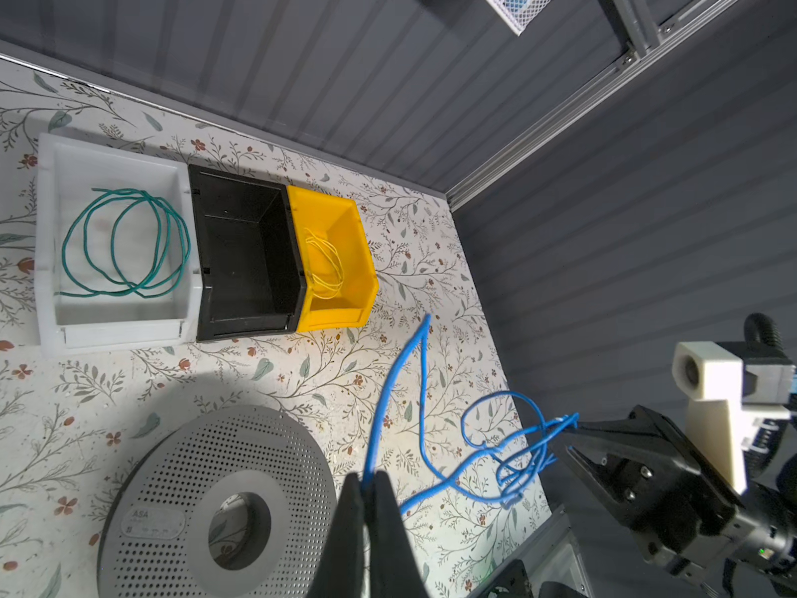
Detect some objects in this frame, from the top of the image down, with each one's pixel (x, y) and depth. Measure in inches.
- white bin: [68, 169]; 12.6 in
- yellow cable: [322, 244]; 21.7 in
- yellow bin: [342, 281]; 21.1 in
- black bin: [254, 282]; 18.1 in
- gray perforated disc: [157, 532]; 10.3 in

